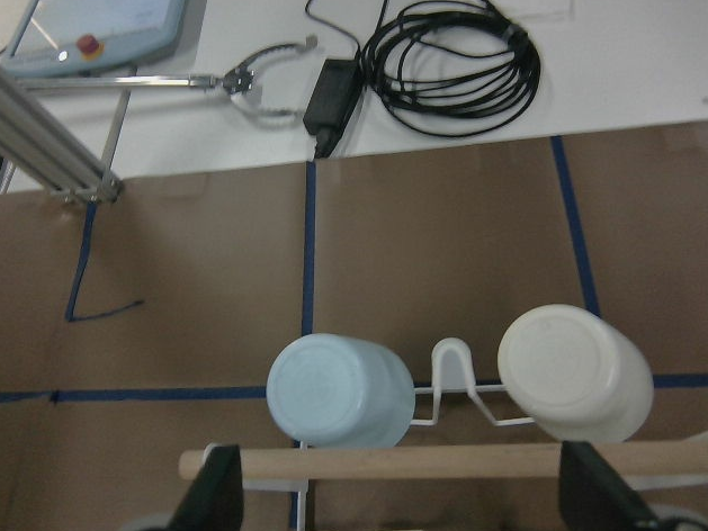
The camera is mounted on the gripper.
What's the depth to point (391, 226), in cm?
48.5 cm.
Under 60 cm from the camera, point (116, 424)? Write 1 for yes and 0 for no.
1
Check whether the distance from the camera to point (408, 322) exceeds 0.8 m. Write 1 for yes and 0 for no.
0
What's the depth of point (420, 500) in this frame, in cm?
38.1 cm.
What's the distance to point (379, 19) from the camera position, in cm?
71.5 cm.
